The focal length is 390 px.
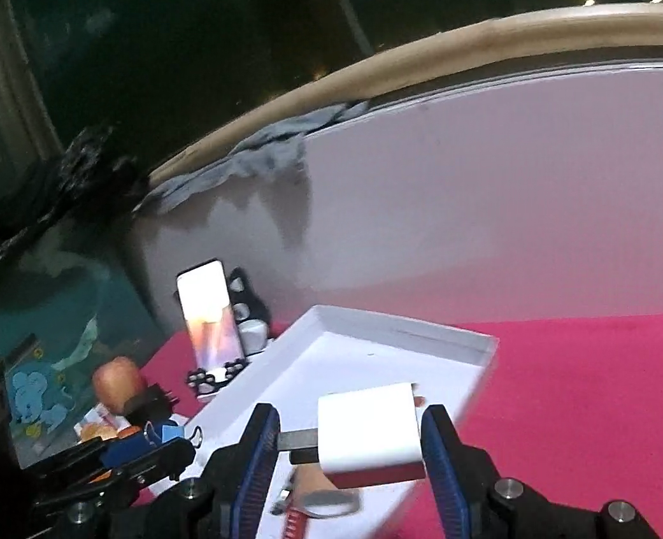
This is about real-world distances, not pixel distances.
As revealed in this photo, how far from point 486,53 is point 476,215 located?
0.524 ft

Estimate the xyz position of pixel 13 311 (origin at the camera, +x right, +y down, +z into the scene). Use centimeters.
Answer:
(-47.4, 4.6, 43.7)

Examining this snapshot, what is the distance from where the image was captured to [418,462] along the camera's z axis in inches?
3.75

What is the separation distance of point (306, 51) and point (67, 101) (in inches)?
24.91

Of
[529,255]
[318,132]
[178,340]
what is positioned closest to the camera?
[529,255]

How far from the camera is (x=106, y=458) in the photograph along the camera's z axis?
207mm

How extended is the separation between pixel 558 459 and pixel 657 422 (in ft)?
0.306

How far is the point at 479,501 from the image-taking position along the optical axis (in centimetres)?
6.6

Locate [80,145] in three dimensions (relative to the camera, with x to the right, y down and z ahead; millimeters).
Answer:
(-395, -206, 505)

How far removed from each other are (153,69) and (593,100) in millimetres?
622

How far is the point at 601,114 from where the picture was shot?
0.253 metres

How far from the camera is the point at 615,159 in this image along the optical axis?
10.44 inches

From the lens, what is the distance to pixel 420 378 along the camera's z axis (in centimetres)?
37.6

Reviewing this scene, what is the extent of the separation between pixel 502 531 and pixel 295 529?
0.856 ft

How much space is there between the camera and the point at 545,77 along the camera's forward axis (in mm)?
265

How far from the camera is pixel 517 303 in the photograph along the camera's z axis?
38.3cm

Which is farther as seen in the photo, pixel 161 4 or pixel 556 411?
pixel 161 4

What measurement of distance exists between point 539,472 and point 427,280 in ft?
0.789

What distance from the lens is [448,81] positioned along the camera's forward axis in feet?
1.101

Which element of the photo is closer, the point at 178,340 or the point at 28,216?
the point at 28,216

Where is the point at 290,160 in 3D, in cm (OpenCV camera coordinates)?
(-4.3, -11.4, 39.8)

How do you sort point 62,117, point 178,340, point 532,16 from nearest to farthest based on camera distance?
point 532,16, point 178,340, point 62,117

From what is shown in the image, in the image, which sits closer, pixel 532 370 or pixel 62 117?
pixel 532 370
